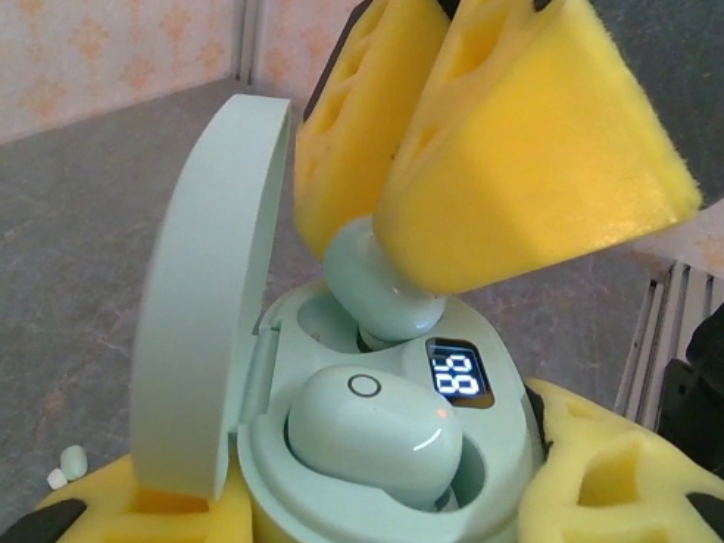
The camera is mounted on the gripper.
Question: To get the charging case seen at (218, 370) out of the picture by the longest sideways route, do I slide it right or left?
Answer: right

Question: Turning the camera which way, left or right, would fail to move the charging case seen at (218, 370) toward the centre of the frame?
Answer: right

